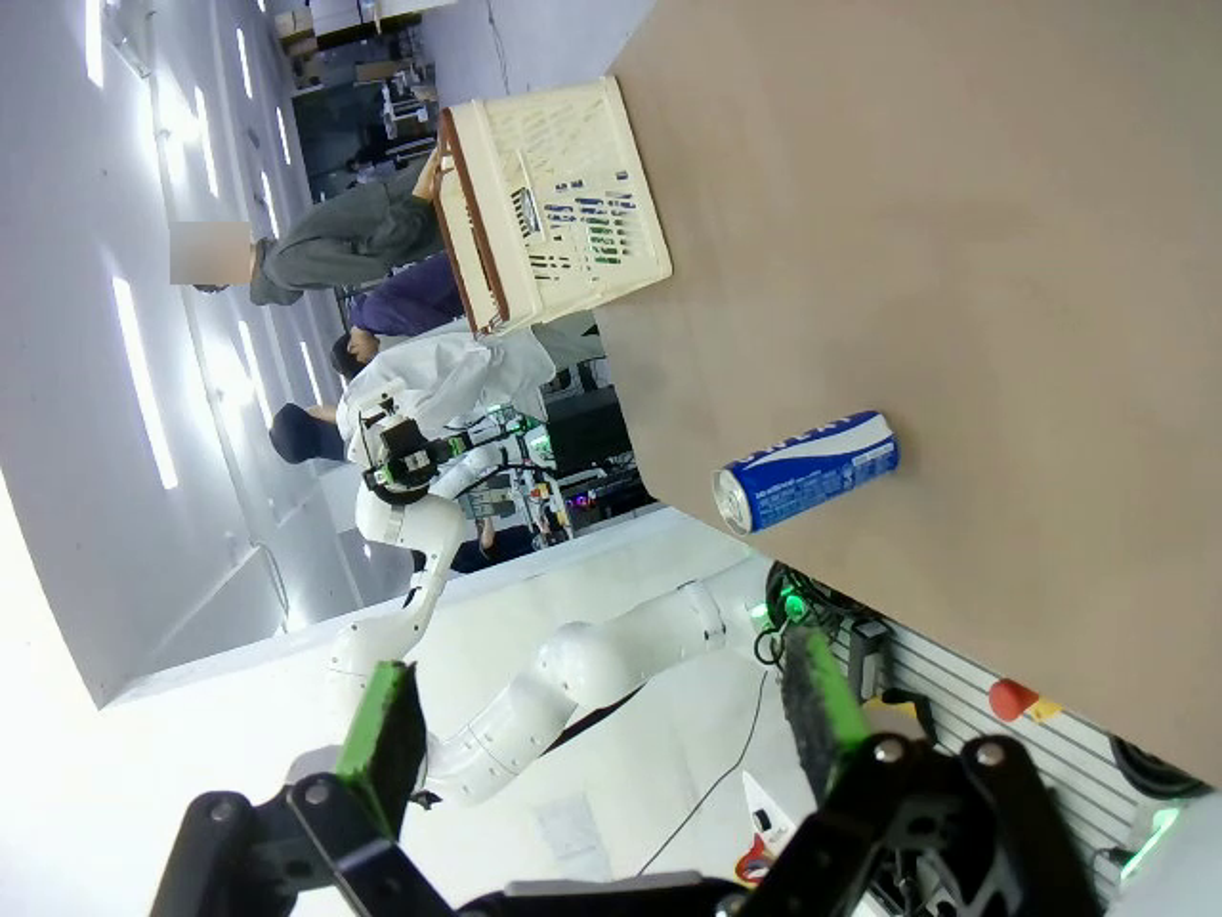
What width must the gripper clear to close on the blue can at (816, 467)? Answer: 0.050 m
Okay, and how long is the blue can at (816, 467)? Answer: 0.140 m
